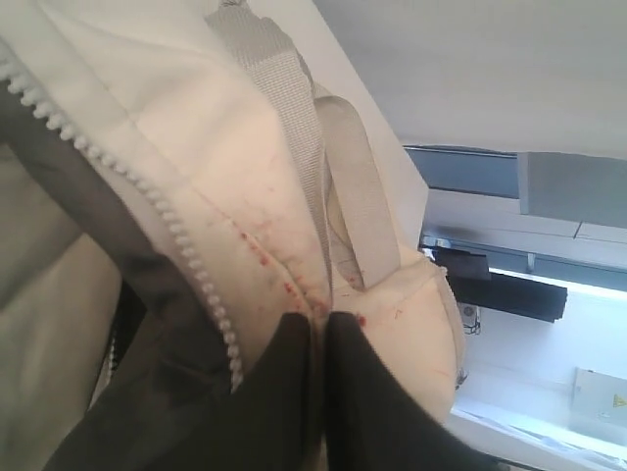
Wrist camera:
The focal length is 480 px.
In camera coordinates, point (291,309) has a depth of 5 inches.
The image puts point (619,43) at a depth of 17 inches.
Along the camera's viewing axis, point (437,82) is 23 inches out.
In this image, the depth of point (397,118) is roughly 28 inches.
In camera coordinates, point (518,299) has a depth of 152 inches.
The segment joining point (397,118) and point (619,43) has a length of 12 inches.
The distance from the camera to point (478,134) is 28 inches.
